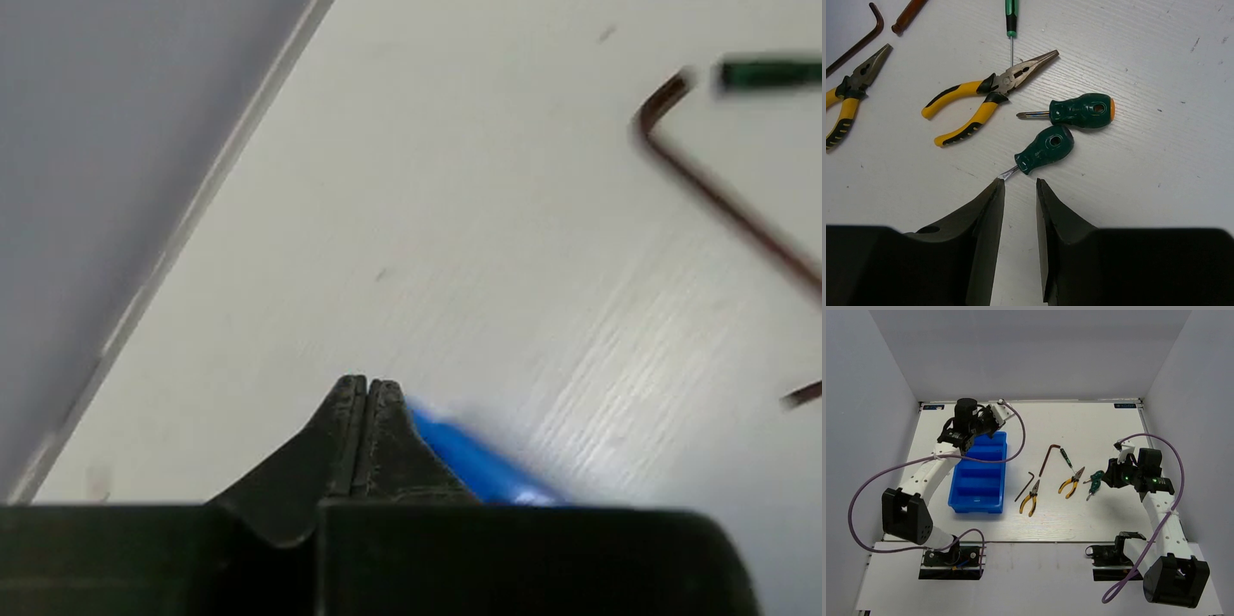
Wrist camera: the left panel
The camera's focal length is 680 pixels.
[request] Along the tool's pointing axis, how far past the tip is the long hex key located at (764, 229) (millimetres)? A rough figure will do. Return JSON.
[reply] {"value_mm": 174}
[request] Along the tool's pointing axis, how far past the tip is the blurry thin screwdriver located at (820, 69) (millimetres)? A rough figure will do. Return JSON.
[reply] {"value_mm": 243}
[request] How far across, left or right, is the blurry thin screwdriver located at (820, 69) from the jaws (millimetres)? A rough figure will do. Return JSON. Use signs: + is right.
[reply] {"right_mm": 227}
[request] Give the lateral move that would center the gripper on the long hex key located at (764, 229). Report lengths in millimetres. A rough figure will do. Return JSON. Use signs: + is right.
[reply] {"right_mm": 194}
